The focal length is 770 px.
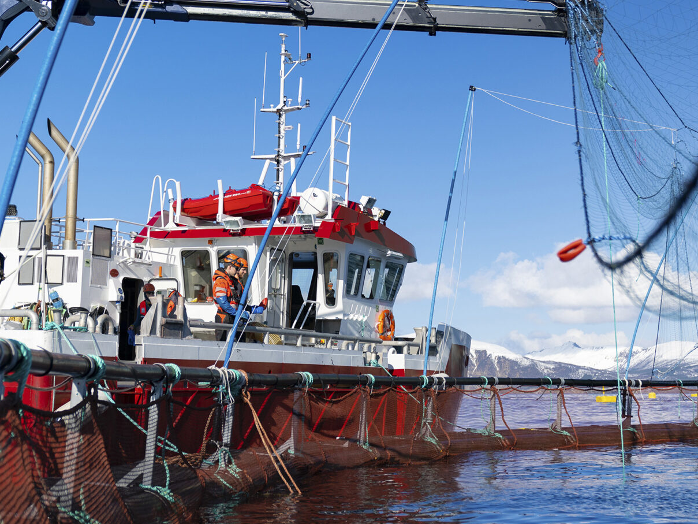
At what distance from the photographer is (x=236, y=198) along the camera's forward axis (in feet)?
44.2

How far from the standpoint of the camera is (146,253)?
1353cm

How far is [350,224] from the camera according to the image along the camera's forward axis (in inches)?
535

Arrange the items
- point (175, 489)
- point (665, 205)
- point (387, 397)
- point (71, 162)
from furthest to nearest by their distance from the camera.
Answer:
point (387, 397) → point (665, 205) → point (175, 489) → point (71, 162)

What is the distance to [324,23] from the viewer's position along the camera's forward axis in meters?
12.2

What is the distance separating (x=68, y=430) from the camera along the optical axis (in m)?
4.44

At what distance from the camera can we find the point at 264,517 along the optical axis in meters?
6.88

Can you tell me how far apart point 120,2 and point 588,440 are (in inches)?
418

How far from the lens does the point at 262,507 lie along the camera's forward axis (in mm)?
7349

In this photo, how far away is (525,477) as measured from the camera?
32.1 feet

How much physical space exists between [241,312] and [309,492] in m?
2.16

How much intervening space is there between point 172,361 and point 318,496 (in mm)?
2303

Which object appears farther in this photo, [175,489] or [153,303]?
[153,303]

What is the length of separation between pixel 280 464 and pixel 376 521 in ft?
6.48

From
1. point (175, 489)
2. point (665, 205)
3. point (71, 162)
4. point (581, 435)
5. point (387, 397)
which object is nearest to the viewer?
point (71, 162)

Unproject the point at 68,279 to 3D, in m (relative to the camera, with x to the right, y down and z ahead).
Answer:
(-4.08, 0.25, 11.26)

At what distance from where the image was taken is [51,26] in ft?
33.0

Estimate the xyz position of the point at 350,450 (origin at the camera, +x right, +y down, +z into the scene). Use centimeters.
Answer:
(2, 254, 1039)

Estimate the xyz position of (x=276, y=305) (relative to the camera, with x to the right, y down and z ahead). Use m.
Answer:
(-1.30, 0.78, 13.92)

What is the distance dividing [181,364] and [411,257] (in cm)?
815

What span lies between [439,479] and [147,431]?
4.82m

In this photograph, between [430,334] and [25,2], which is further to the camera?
[430,334]

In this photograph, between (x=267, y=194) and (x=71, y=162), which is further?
(x=267, y=194)
